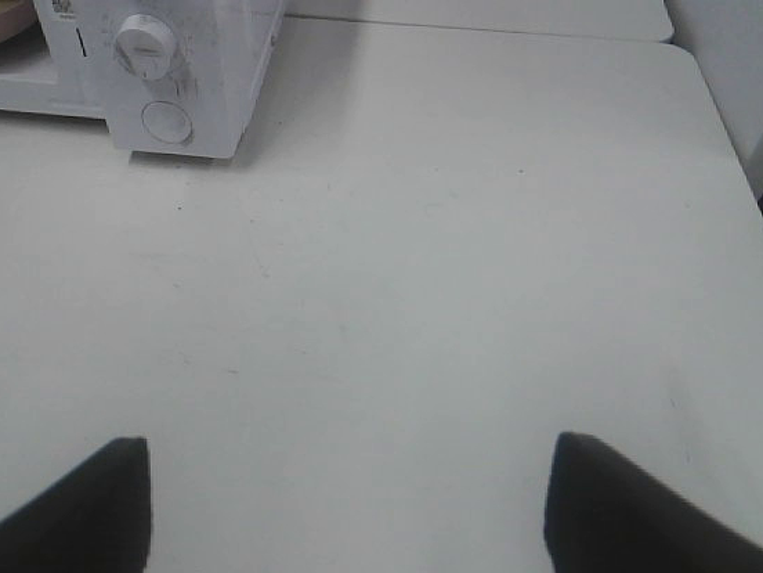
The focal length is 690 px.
A hand reaching in from which edge of the photo is more likely to knock the round button @ (166, 121), right or left?
=> Left
Which side of the image centre is crowded by the microwave @ (166, 69), left or right?
=> Left
